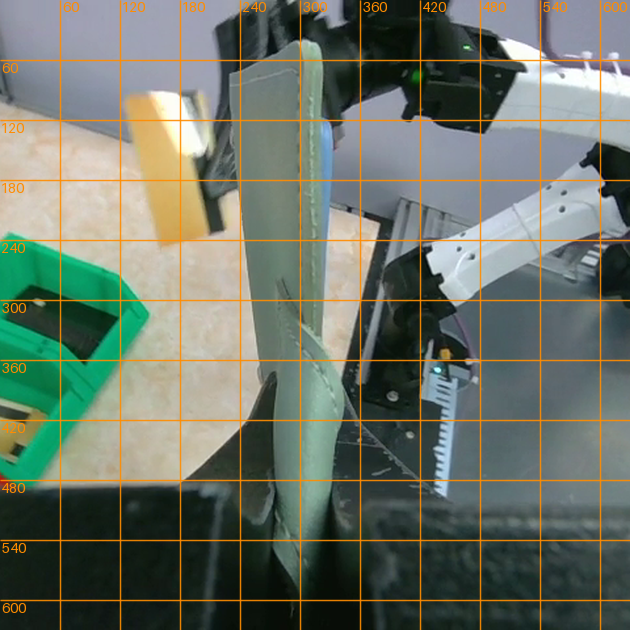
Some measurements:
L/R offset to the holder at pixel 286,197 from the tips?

left 0.003 m

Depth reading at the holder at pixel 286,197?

0.095 m

